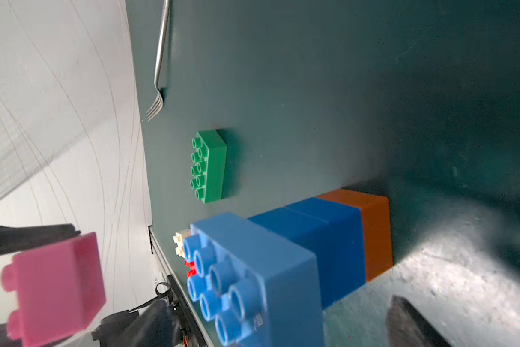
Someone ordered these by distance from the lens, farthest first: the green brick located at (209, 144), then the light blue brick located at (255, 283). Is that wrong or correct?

Correct

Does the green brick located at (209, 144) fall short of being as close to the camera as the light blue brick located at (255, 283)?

Yes

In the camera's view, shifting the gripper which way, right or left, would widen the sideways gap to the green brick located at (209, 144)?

Right

